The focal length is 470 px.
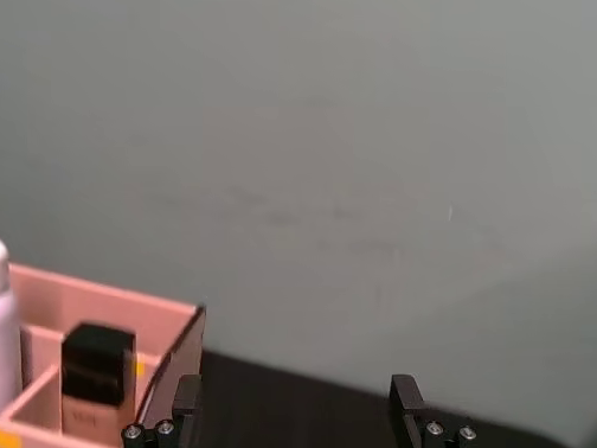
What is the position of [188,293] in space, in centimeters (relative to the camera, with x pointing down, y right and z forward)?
(7.8, -12.4, 51.8)

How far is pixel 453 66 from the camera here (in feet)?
1.356

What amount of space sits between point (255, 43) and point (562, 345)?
418 mm

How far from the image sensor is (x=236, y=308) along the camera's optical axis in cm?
51.5

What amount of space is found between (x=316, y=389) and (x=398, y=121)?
275mm

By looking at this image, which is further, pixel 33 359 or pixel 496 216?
pixel 496 216

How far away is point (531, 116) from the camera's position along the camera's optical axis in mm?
416

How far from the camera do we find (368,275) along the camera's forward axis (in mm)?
479

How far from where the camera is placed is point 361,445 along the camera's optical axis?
0.414 meters

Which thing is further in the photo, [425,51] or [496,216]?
[496,216]

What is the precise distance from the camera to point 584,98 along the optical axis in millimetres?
406

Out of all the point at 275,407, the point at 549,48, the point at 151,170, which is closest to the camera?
the point at 549,48

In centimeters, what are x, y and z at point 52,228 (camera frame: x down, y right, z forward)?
(0.5, -28.3, 52.1)

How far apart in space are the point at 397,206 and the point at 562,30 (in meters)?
0.195

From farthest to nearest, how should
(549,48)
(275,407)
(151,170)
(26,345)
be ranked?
(151,170) > (275,407) > (549,48) > (26,345)

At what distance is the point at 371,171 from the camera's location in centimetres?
44.9

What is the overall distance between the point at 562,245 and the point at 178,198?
377 mm

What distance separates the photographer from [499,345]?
0.480 metres

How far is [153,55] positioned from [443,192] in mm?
306

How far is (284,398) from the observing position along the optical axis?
0.454 meters

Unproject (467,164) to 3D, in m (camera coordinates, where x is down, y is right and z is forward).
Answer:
(-0.054, 0.153, 0.434)

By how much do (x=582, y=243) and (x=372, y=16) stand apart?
0.281 metres

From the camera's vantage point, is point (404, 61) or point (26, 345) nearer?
point (26, 345)
